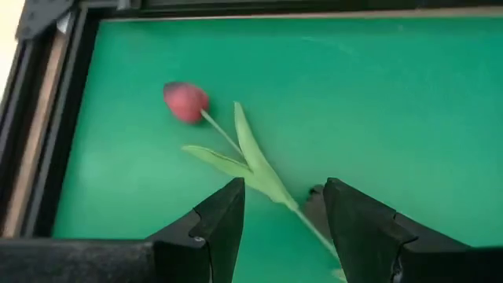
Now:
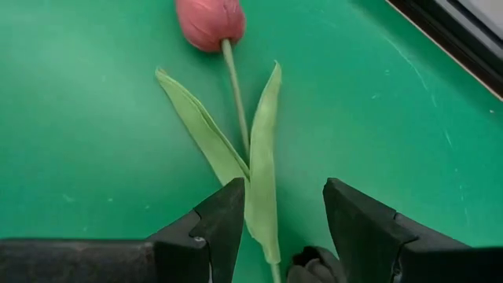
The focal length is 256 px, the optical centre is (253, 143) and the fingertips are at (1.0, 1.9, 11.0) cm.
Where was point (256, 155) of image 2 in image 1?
[248, 156]
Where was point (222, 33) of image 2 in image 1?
[197, 109]
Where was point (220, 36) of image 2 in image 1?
[197, 110]
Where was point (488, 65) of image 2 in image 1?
out of view
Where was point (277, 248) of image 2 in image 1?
[292, 200]
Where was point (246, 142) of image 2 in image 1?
[242, 154]
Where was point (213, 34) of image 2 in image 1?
[194, 112]
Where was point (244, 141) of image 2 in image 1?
[241, 156]
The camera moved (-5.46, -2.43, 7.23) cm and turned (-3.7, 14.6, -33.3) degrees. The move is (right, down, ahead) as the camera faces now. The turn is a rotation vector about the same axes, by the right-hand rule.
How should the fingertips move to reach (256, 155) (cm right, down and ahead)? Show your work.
Same point in image 1: (248, 156)
Lens distortion: small
Corrected for the turn = (248, 156) rotated by (3.7, -14.6, 33.3) degrees = (183, 116)
Parallax in x = 183 - 256 = -73 px
Pixels from centre = 183 - 253 = -70 px
Depth = (focal length * move right - pixels from centre * move ahead) / parallax = (256 * (-5.46) - (-70) * 7.23) / (-73) = (-1397.76 - (-506.1)) / (-73) = -891.66 / (-73) = 12.2 cm
Right of the camera = (x - centre x) * depth / focal length = (256 - 253) * 12.2 / 256 = 0.1 cm
Down from the camera = (y - centre y) * depth / focal length = (155 - 143) * 12.2 / 256 = 0.6 cm
Offset = (right, down, depth) - fingertips = (0.1, 0.6, 12.2) - (1.0, 1.9, 11.0) = (-0.9, -1.3, 1.2) cm
Between the fingers? no
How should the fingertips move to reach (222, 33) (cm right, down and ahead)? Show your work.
Same point in image 1: (197, 109)
Lens distortion: small
Corrected for the turn = (197, 109) rotated by (3.7, -14.6, 33.3) degrees = (162, 42)
Parallax in x = 162 - 222 = -60 px
Pixels from centre = 162 - 253 = -91 px
Depth = (focal length * move right - pixels from centre * move ahead) / parallax = (256 * (-5.46) - (-91) * 7.23) / (-60) = (-1397.76 - (-657.93)) / (-60) = -739.83 / (-60) = 12.3 cm
Right of the camera = (x - centre x) * depth / focal length = (222 - 253) * 12.3 / 256 = -1.5 cm
Down from the camera = (y - centre y) * depth / focal length = (33 - 143) * 12.3 / 256 = -5.3 cm
Offset = (right, down, depth) - fingertips = (-1.5, -5.3, 12.3) - (1.0, 1.9, 11.0) = (-2.5, -7.2, 1.3) cm
Between the fingers? no
